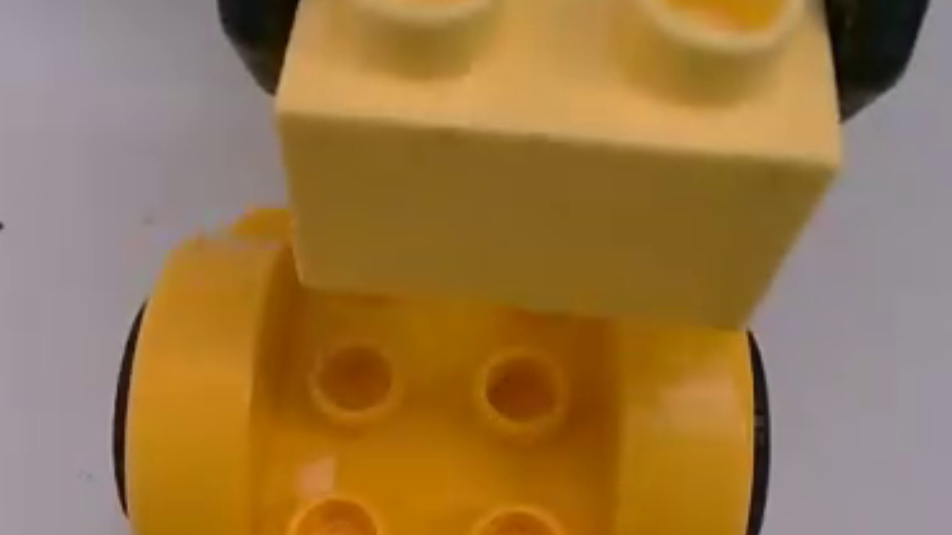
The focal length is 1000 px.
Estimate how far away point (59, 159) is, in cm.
14.3
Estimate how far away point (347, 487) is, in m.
0.092
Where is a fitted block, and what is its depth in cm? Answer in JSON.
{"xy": [556, 100], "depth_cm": 5.6}
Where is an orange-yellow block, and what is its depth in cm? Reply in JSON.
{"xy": [319, 434], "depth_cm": 9.4}
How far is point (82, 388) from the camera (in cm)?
12.4
